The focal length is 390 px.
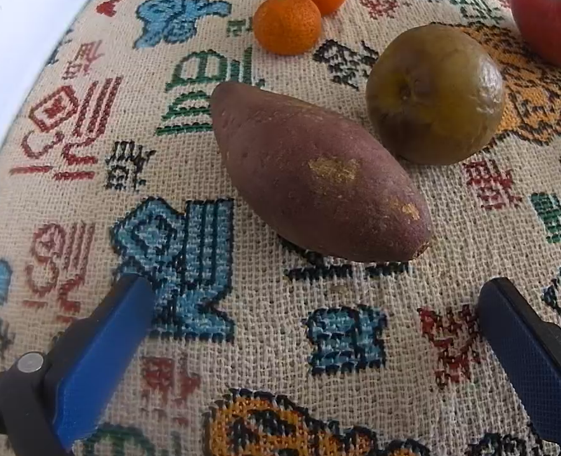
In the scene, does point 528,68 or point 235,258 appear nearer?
point 235,258

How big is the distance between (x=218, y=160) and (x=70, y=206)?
0.206 ft

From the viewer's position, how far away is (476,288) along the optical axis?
4.46 inches

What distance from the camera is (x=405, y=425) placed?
97mm

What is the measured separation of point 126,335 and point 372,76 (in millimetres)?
112

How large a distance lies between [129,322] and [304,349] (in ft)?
0.162

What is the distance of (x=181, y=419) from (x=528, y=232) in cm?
12.9

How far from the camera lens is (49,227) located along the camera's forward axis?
5.31 inches

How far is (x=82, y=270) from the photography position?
0.413 feet

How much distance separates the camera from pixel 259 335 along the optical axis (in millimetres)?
113

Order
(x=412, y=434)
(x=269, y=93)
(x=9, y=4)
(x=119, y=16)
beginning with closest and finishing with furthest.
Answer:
1. (x=412, y=434)
2. (x=269, y=93)
3. (x=9, y=4)
4. (x=119, y=16)

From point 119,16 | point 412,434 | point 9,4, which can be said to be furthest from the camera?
point 119,16

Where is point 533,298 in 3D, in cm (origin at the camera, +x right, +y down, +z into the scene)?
(8.2, 2.6, 10.9)

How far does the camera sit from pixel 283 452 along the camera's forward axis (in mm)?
97

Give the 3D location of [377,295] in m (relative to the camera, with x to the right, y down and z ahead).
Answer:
(0.029, 0.021, 0.116)

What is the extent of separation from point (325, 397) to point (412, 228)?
0.174 ft

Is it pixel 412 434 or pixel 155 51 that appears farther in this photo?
pixel 155 51

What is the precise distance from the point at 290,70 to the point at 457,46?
8.2cm

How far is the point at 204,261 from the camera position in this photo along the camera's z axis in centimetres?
12.6

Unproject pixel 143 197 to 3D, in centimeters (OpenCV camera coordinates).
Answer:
(-5.1, -1.0, 13.9)

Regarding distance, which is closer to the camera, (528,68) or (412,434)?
(412,434)

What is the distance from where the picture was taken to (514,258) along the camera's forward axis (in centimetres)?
11.6

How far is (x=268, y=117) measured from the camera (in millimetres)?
108
